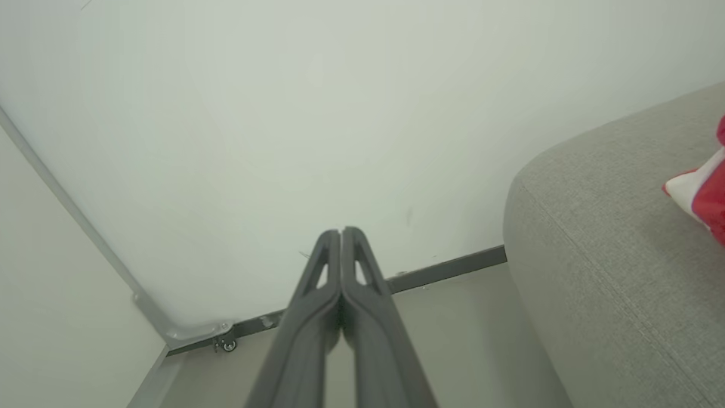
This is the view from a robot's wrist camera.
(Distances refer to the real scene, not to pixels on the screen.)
Prompt: How far is the spot at 464,324 away from the spot at 230,238?
Response: 612 mm

Prompt: Hey, which is nearer the camera, the spot at 230,238 or the spot at 565,38?
Response: the spot at 565,38

Prompt: I need to know: is the spot at 485,296 over 500 mm from the camera?
Response: yes

Prompt: What's the camera depth reading for the spot at 127,317?
Response: 936 mm

Prompt: The spot at 459,13 — depth?
Response: 725 mm

Prompt: Tell me the distance from the viewpoint to the spot at 134,89.
Response: 797 mm

